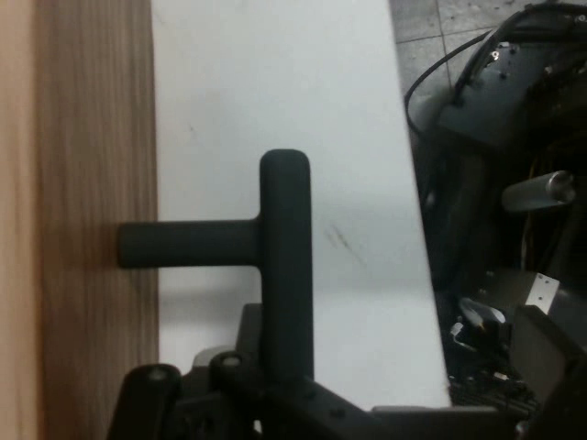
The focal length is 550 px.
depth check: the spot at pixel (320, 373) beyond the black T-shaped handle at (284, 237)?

Yes

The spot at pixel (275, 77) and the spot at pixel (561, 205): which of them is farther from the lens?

The more distant is the spot at pixel (561, 205).

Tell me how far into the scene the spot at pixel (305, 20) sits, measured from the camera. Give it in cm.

23.8 cm, roughly.

